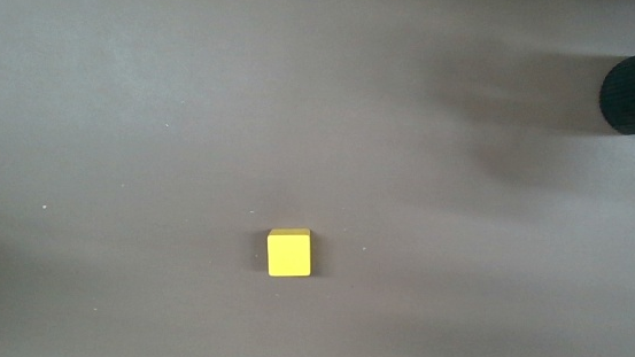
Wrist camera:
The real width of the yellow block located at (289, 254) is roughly 5.2 centimetres.
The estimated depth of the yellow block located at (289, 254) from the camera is 52.1 centimetres.
